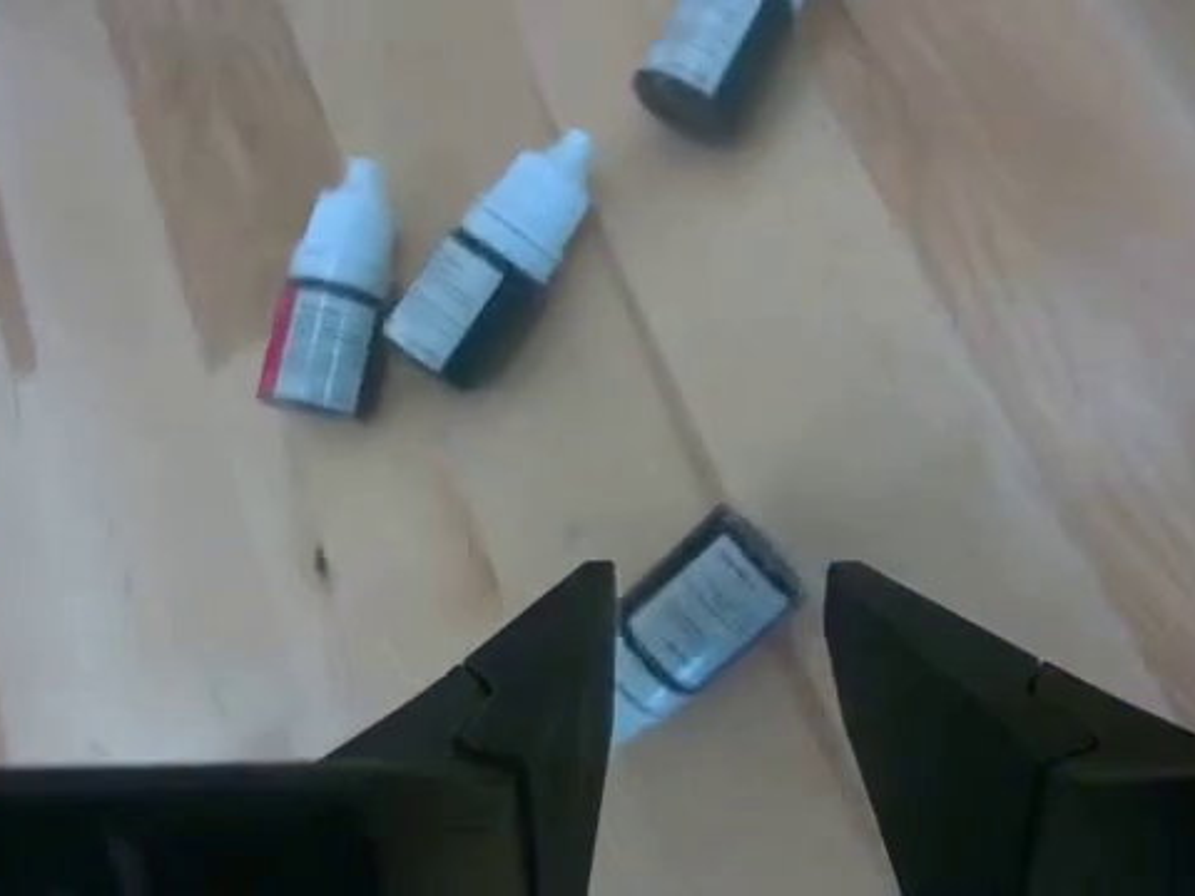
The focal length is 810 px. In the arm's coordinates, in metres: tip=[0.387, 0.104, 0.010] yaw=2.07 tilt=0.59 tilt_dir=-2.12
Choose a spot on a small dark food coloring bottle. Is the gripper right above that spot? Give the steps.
Small dark food coloring bottle: pixel (710, 598)
Where the gripper would land: (731, 588)
Offset right in the picture ≈ -0.003 m
Offset up in the picture ≈ -0.002 m
Picture right, in the arm's axes = (cos(yaw), sin(yaw)) = (cos(2.07), sin(2.07)) = (-0.479, 0.878)
Picture up, in the arm's axes = (-sin(yaw), cos(yaw)) = (-0.878, -0.479)
Move = offset right · picture right + offset up · picture up = -0.003 · (-0.479, 0.878) + (-0.002) · (-0.878, -0.479) = (0.003, -0.002) m
New position = tip + move = (0.387, 0.104) + (0.003, -0.002) = (0.390, 0.102) m
Length of the move = √(0.003² + (-0.002)²) = 0.004 m
Lined up (within 0.02 m)? 0.004 < 0.02, so yes
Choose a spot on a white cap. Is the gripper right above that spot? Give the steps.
White cap: pixel (524, 220)
Where the gripper would land: (731, 588)
Offset right in the picture ≈ -0.034 m
Offset up in the picture ≈ 0.059 m
Picture right, in the arm's axes = (cos(yaw), sin(yaw)) = (cos(2.07), sin(2.07)) = (-0.479, 0.878)
Picture up, in the arm's axes = (-sin(yaw), cos(yaw)) = (-0.878, -0.479)
Move = offset right · picture right + offset up · picture up = -0.034 · (-0.479, 0.878) + 0.059 · (-0.878, -0.479) = (-0.036, -0.058) m
New position = tip + move = (0.387, 0.104) + (-0.036, -0.058) = (0.351, 0.046) m
Length of the move = √((-0.036)² + (-0.058)²) = 0.068 m
Lined up (within 0.02 m)? 0.068 ≥ 0.02, so no
